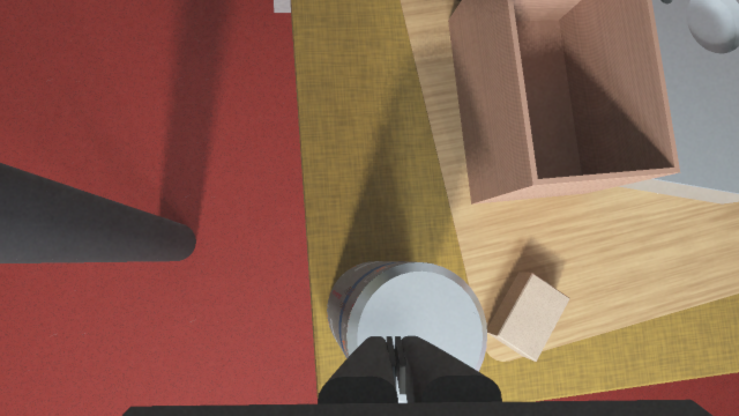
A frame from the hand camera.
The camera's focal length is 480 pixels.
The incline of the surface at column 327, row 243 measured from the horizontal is 0 deg.
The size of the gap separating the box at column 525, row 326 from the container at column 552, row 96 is 53 mm.
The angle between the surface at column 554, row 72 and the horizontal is 0 deg.
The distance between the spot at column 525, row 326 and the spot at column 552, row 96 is 175 mm.
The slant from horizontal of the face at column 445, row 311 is 0 deg.
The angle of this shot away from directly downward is 11 deg.
